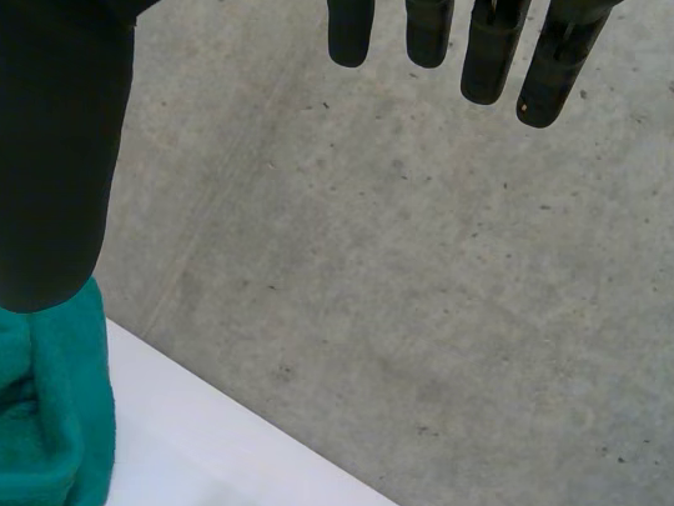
Input: The towel located at (11,429) is how far from the camera? [inches]
Output: That's 14.2 inches.
Input: What is the depth value of the point at (18,404)? [inches]
Output: It's 14.8 inches away.
Input: Is the point at (239,116) more distant from the camera than 14 inches? Answer yes or no.
Output: Yes.
Input: Depth of the point at (211,225) from the viewer? [inches]
Output: I'd say 27.8 inches.
Input: what depth is the point at (215,224) at
[inches]
Output: Roughly 27.7 inches.
